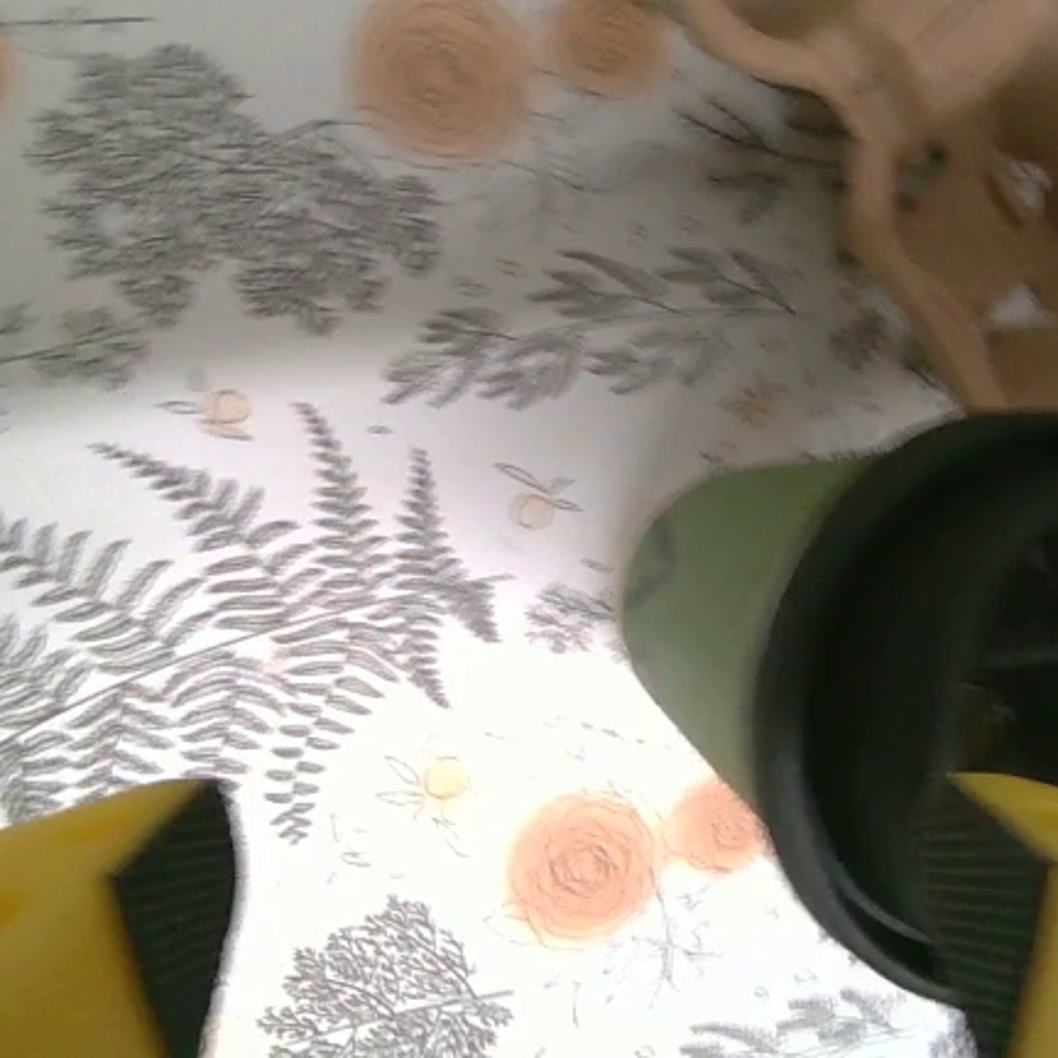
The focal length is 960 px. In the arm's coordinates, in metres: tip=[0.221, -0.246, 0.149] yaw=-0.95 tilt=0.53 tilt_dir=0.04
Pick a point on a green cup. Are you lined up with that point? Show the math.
Green cup: pixel (1020, 593)
Going straight down, the gripper lands at: (400, 611)
Error right in the picture ≈ 0.067 m
Error up in the picture ≈ 0.016 m
Picture right, in the arm's axes = (cos(yaw), sin(yaw)) = (cos(-0.95), sin(-0.95)) = (0.582, -0.813)
Picture up, in the arm's axes = (-sin(yaw), cos(yaw)) = (0.813, 0.582)
Move = error right * picture right + error up * picture up = 0.067 * (0.582, -0.813) + 0.016 * (0.813, 0.582) = (0.052, -0.045) m
Target = tip + move = (0.221, -0.246) + (0.052, -0.045) = (0.273, -0.291) m
Length of the move = sqrt(0.052^2 + (-0.045)^2) = 0.069 m
Lined up (within 0.02 m)? 0.069 >= 0.02, so no
